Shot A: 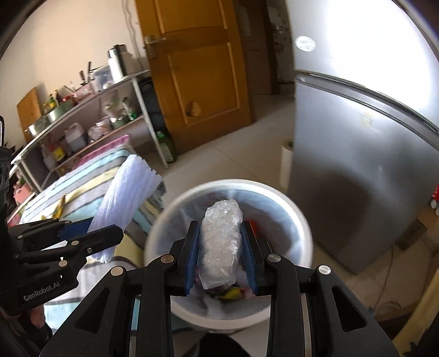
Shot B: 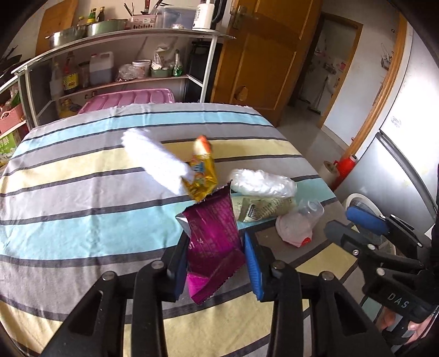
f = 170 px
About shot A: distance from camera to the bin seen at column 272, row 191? 268 millimetres
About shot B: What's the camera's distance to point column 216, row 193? 116 millimetres
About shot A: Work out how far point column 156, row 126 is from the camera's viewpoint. 1179 millimetres
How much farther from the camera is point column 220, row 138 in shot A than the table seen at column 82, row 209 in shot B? 1300 millimetres
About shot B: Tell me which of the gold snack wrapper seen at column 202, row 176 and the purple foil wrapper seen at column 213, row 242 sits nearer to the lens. The purple foil wrapper
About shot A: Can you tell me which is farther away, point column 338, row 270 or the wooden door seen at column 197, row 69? The wooden door seen at column 197, row 69
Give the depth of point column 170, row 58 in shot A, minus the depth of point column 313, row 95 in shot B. -1680 millimetres
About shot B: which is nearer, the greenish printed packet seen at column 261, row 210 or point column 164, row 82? The greenish printed packet seen at column 261, row 210
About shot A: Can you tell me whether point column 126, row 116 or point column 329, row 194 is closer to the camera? Point column 329, row 194
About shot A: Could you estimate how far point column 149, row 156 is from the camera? 1416 millimetres
